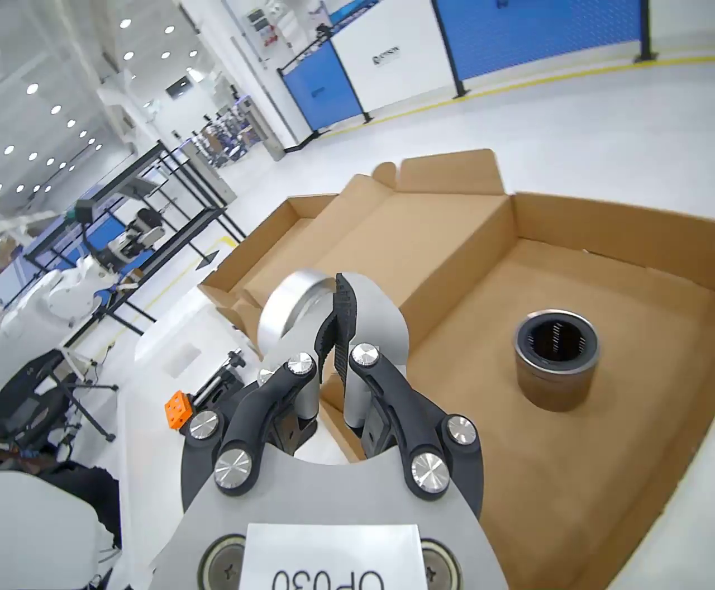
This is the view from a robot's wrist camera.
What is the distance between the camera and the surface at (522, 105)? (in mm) Roughly 1791 millimetres.
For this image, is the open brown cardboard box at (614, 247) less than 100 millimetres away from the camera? No
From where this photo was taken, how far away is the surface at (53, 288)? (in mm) I'd estimate 504 millimetres.
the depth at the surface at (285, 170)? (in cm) 382.6 centimetres, roughly.
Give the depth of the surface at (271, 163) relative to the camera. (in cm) Somewhere near 453.1 centimetres.
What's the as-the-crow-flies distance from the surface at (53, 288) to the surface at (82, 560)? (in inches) Estimated: 18.5 inches.
